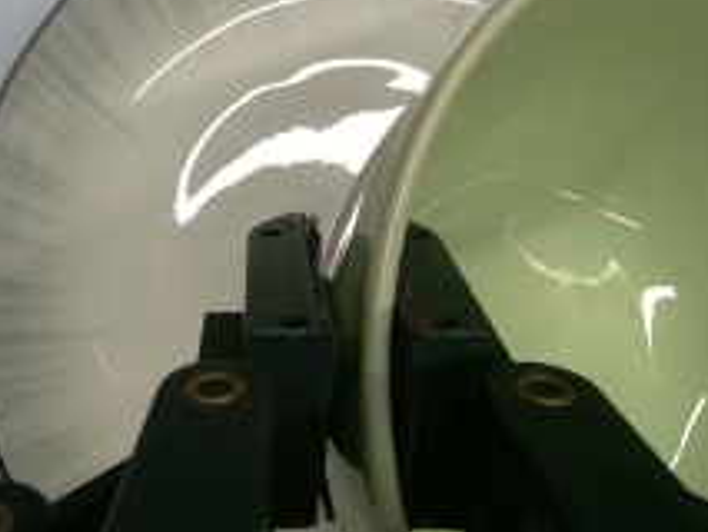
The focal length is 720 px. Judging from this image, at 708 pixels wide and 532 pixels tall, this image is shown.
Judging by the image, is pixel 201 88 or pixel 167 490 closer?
pixel 167 490

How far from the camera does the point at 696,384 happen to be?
16.7 cm

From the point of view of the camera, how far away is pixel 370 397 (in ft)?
0.26

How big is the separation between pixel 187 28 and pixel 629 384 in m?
0.13

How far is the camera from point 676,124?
0.452 feet

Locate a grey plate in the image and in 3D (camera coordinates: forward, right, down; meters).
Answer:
(111, 174), at (0.156, -0.055, -0.020)

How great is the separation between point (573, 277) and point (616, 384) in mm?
26

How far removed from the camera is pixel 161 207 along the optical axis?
0.526 ft

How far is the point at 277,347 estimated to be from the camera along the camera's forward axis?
79 mm

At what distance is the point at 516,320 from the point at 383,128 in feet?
0.18

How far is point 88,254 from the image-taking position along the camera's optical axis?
5.95 inches

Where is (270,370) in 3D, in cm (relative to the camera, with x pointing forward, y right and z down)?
(7.9, -0.9, 1.1)

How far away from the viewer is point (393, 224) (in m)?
0.08

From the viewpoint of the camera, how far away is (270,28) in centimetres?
17.2

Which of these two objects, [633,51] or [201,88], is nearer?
[633,51]

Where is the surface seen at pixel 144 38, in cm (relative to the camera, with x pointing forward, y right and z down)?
(15.7, -4.7, -5.2)

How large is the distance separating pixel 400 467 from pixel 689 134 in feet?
0.30

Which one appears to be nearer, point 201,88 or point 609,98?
point 609,98
